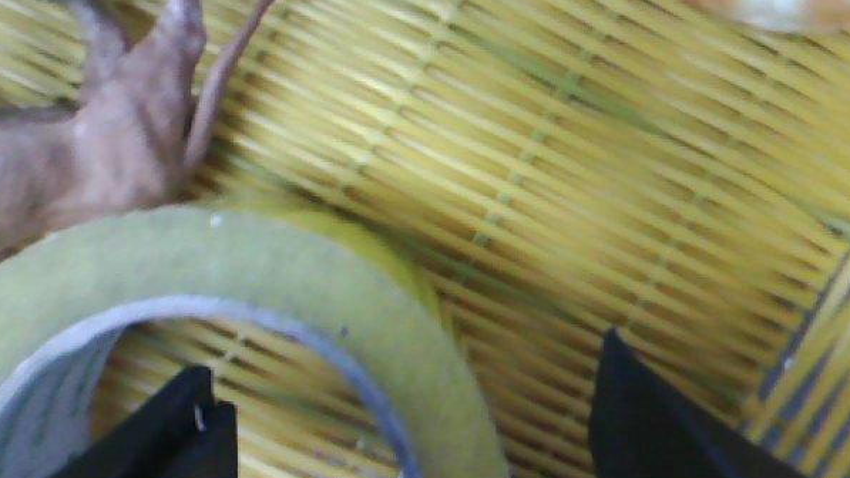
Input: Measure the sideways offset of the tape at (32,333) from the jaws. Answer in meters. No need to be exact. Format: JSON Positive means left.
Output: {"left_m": 0.07}
